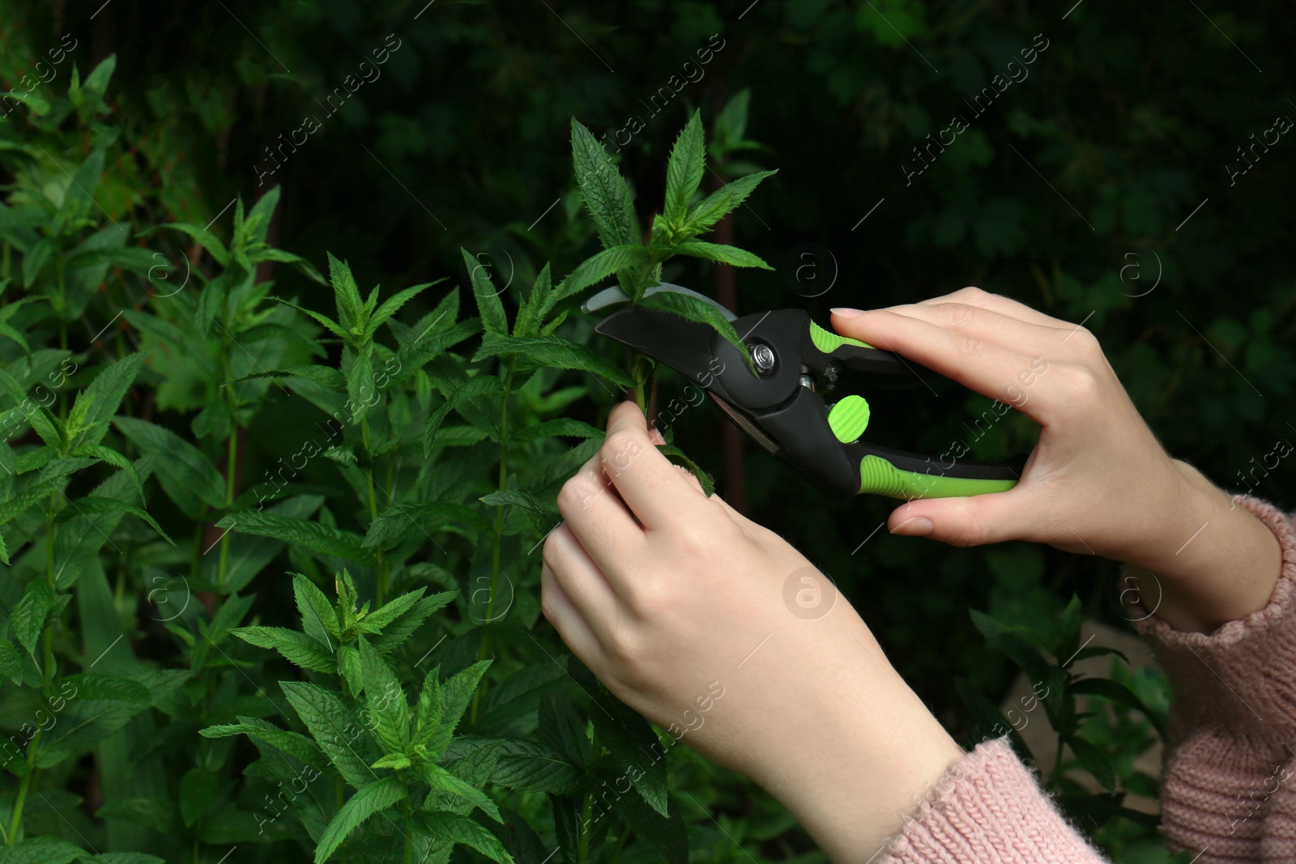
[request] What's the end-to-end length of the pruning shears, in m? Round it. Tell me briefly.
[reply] 0.18 m or so.
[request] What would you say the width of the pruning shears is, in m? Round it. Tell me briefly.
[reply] It's about 0.05 m across.
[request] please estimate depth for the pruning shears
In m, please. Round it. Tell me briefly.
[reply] Close to 0.63 m.
